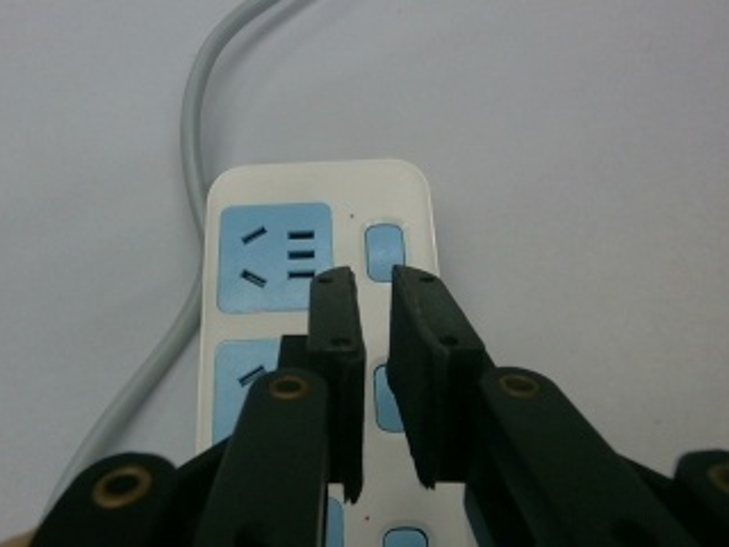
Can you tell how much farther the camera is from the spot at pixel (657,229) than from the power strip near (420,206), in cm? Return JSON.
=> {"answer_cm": 3.2}
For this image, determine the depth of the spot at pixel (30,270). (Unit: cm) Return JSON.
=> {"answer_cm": 17.3}
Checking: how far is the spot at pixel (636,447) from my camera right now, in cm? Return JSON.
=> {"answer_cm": 16.3}
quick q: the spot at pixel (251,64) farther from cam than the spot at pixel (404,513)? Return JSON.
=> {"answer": true}
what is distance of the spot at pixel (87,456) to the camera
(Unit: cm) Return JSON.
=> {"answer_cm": 15.1}
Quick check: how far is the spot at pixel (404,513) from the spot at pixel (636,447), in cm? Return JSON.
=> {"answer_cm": 8.4}
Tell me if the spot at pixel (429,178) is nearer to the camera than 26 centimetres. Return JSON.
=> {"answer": true}
